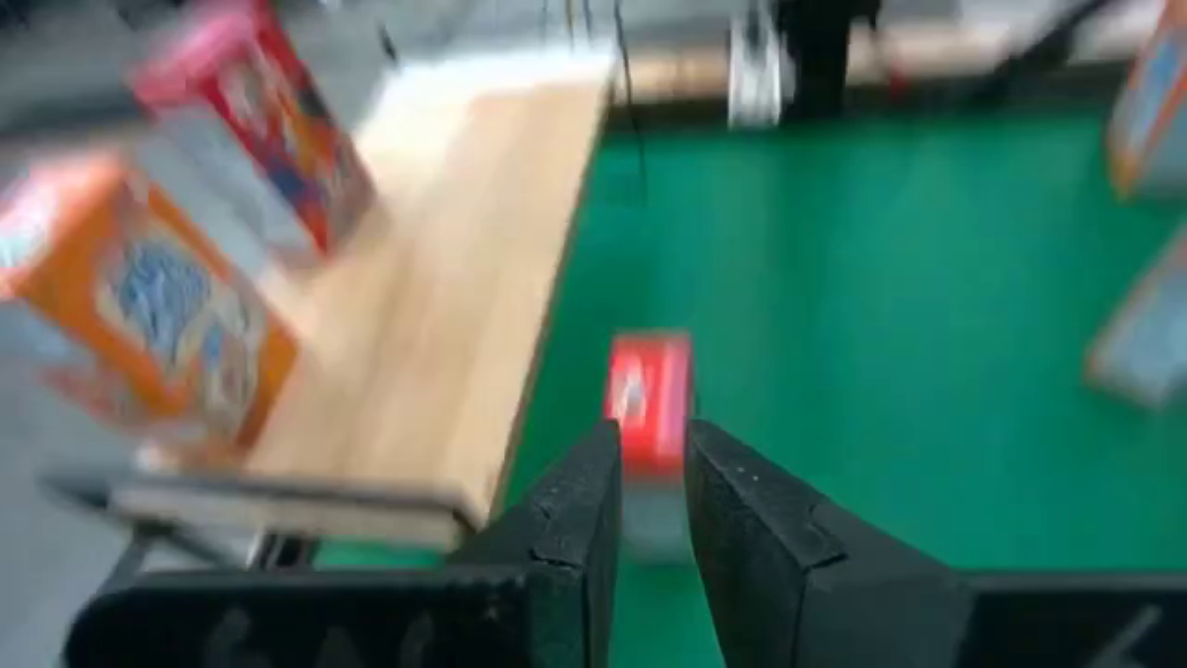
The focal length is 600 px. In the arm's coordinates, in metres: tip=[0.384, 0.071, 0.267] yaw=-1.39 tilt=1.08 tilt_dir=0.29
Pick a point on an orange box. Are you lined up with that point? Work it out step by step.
Orange box: pixel (162, 346)
Spot straight below the gripper: below the picture
Gap right in the picture ≈ -0.203 m
Gap up in the picture ≈ 0.101 m
Picture right, in the arm's axes = (cos(yaw), sin(yaw)) = (cos(-1.39), sin(-1.39)) = (0.180, -0.984)
Picture up, in the arm's axes = (-sin(yaw), cos(yaw)) = (0.984, 0.180)
Move = gap right × picture right + gap up × picture up = -0.203 × (0.180, -0.984) + 0.101 × (0.984, 0.180) = (0.063, 0.218) m
Goal = tip + move = (0.384, 0.071) + (0.063, 0.218) = (0.447, 0.289) m
Distance to move = √(0.063² + 0.218²) = 0.227 m
Lined up (within 0.02 m)? 0.227 ≥ 0.02, so no
